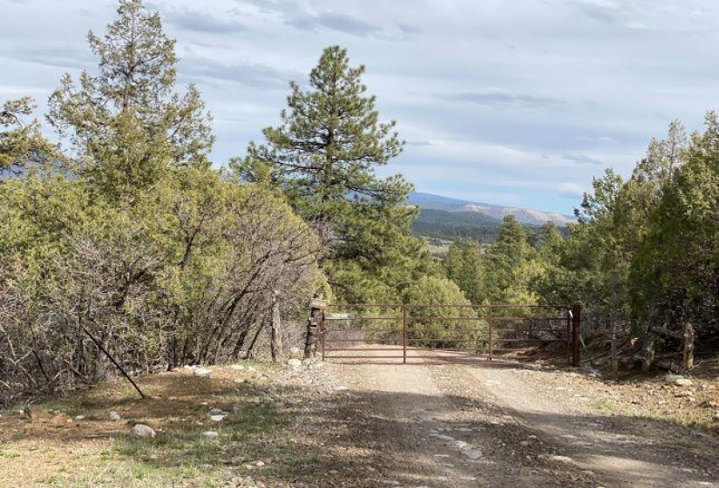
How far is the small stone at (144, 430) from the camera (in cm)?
812.5
